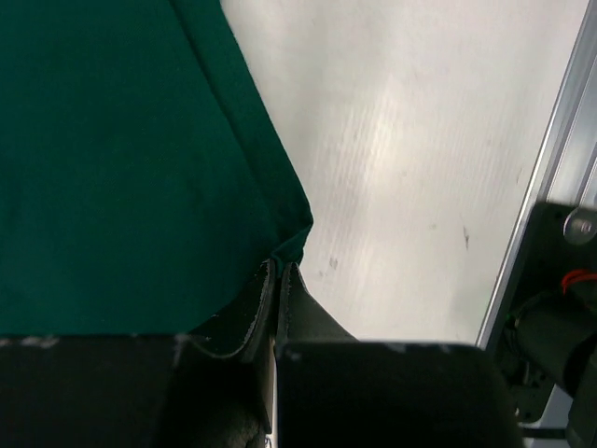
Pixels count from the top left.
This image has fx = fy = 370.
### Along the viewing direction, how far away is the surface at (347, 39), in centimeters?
About 23.5 centimeters.

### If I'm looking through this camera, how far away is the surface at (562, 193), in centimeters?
About 27.7 centimeters.

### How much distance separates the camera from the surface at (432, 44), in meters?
About 0.241 meters.

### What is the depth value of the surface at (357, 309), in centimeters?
About 28.7 centimeters.

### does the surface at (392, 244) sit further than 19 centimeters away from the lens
Yes.

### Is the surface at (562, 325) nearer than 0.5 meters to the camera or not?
Yes.

